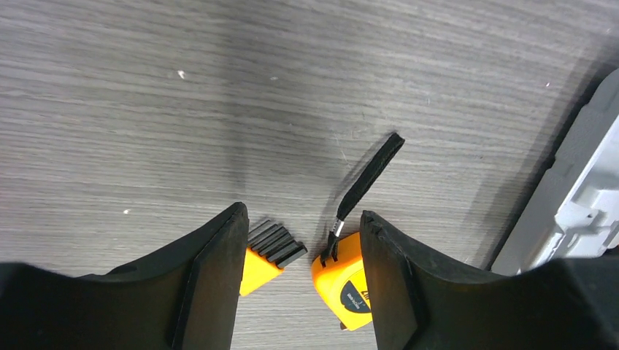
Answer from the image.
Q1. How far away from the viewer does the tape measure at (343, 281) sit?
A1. It's about 6.9 in away.

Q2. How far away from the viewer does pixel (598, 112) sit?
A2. It's about 6.1 in away.

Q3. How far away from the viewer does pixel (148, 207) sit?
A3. It's about 6.0 in away.

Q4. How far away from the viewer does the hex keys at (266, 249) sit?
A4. It's about 6.9 in away.

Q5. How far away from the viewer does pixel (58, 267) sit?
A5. It's about 6.3 in away.

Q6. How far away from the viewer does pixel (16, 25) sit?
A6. It's about 4.2 in away.

